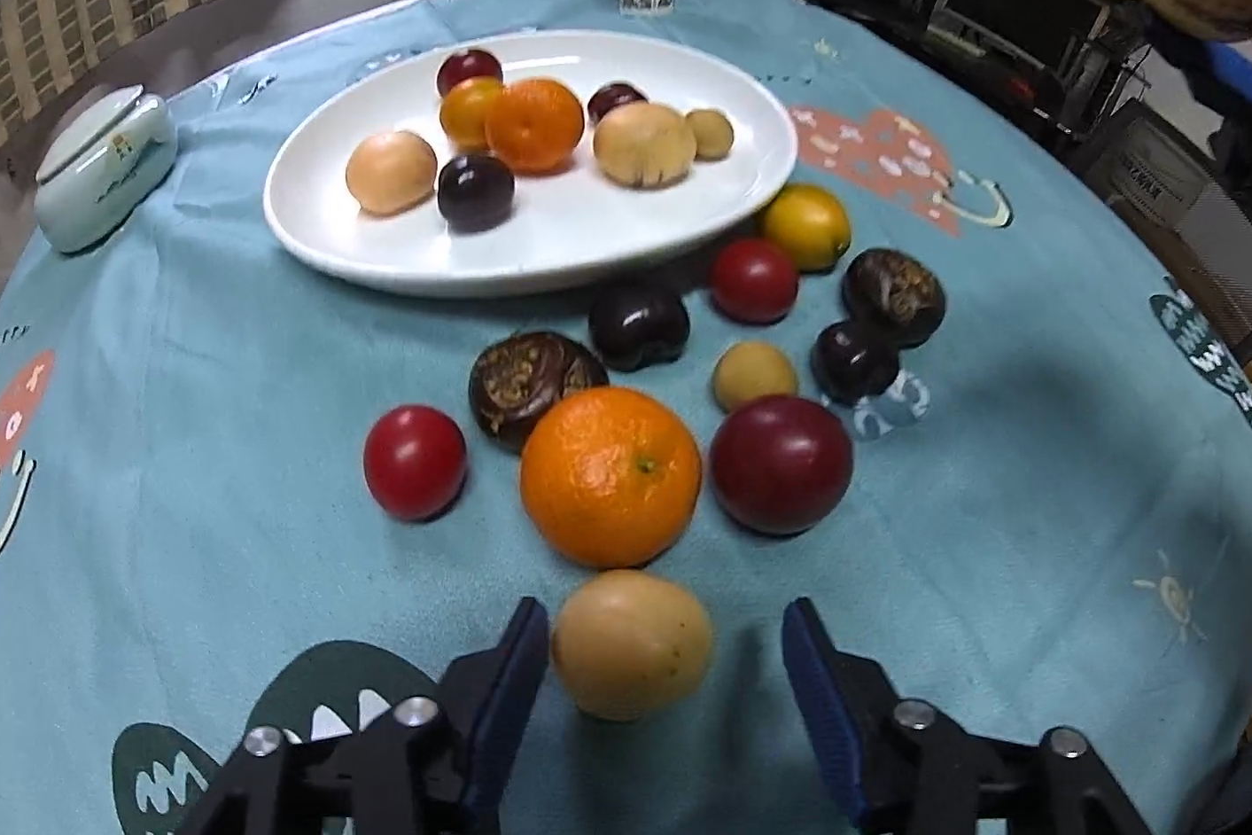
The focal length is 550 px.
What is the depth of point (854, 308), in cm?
19.9
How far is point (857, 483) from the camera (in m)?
0.17
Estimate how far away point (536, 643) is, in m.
0.10
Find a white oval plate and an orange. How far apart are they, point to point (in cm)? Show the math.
White oval plate: at (572, 228), depth ≈ 20.3 cm
Orange: at (611, 468), depth ≈ 12.0 cm
Offset in the image plane ≈ 10.0 cm
Depth offset = 20.3 - 12.0 = 8.3 cm
Total distance = √(offset in the image plane² + depth offset²) = √(10.0² + 8.3²) = 13.0 cm
